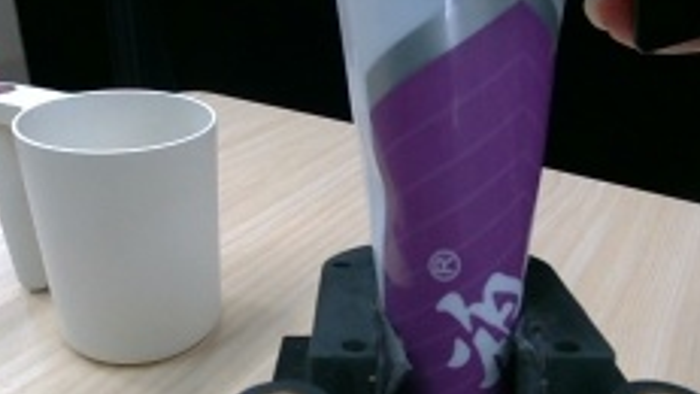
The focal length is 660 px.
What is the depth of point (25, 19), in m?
1.26
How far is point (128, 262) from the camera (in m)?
0.25
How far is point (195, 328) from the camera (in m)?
0.28
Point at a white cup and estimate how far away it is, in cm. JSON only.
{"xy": [150, 259], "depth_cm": 25.2}
